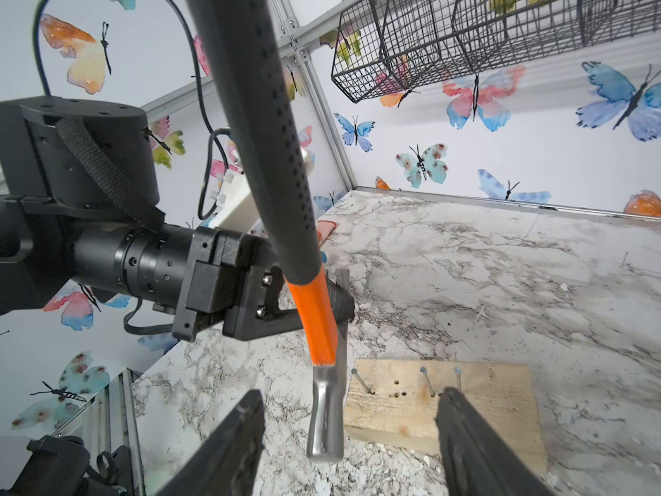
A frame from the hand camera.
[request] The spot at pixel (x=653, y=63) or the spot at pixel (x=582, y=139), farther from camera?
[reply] The spot at pixel (x=582, y=139)
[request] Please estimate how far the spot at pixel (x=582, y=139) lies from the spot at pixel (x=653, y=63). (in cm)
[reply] 10.9 centimeters
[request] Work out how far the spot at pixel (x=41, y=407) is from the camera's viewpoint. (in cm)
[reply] 57.1 centimeters
